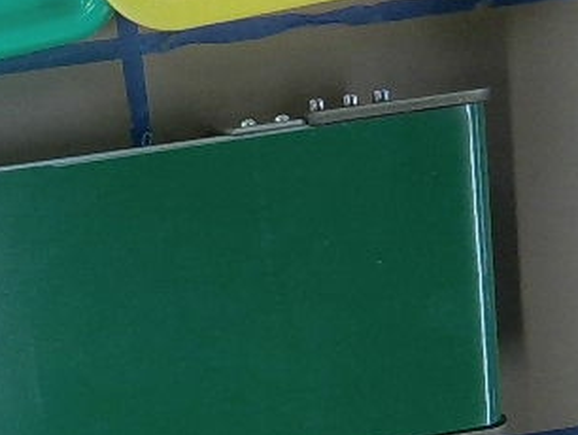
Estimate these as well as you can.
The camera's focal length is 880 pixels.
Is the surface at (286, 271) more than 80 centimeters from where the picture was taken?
No

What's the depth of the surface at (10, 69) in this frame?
From where the picture was taken, the surface at (10, 69) is about 42.3 centimeters away.

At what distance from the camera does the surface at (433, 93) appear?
Along the camera's viewing axis, the surface at (433, 93) is 46.2 centimeters out.

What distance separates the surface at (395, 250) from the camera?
The range from the camera to the surface at (395, 250) is 39.7 centimeters.

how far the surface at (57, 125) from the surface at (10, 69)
The vector from the surface at (57, 125) to the surface at (10, 69) has a length of 3.5 centimeters.

